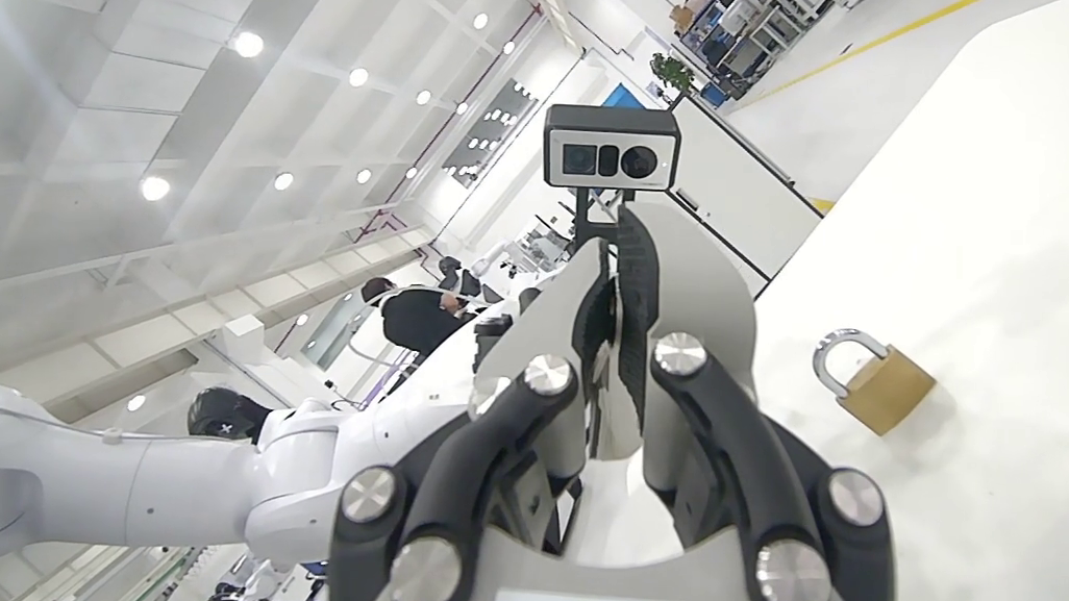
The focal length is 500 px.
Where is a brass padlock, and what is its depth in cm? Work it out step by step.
Position in the image: (886, 390)
Opposite edges: (843, 406), (890, 347)
Size in the image = √((890 - 843)² + (406 - 347)²) = 75 px
Actual size ≈ 4.2 cm
Depth = focal length · actual size / size in the image = 500 · 4.2 / 75 = 28.0 cm
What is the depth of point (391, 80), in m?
5.42
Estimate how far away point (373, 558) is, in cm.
6.3
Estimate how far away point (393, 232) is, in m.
6.69
